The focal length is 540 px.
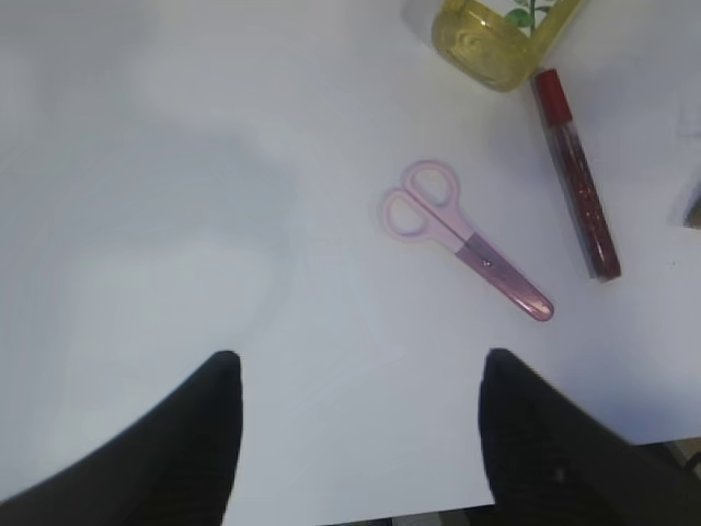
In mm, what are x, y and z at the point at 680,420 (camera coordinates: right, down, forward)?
(201, 107, 332)

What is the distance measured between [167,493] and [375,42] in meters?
0.298

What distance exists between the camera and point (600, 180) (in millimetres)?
329

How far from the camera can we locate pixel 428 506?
329 mm

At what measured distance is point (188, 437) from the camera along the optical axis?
87 mm

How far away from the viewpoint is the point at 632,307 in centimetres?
33.0

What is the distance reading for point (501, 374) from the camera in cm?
10.5

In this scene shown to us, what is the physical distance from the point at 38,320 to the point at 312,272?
165mm

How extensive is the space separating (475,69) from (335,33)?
0.086 m

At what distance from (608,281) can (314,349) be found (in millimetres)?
183

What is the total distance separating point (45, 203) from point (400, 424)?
0.250 metres

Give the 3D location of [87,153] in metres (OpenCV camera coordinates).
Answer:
(-0.157, -0.055, 0.324)

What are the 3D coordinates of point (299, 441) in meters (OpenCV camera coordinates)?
(-0.031, 0.118, 0.327)

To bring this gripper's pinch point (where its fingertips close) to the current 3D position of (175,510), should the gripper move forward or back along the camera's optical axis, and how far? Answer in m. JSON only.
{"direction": "back", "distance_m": 0.039}

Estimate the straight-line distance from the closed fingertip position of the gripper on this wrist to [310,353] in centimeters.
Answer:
21.0

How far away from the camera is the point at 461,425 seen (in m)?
0.328

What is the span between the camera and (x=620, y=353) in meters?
0.330

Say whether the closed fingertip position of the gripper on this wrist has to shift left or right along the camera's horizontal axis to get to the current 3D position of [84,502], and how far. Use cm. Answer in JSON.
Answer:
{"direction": "left", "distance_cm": 3.5}

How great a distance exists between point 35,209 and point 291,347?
17.3 cm

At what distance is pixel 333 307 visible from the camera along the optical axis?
12.85 inches

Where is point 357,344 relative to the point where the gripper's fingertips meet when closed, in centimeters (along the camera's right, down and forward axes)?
(0.2, 2.8, 20.6)

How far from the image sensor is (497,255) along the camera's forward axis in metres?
0.325
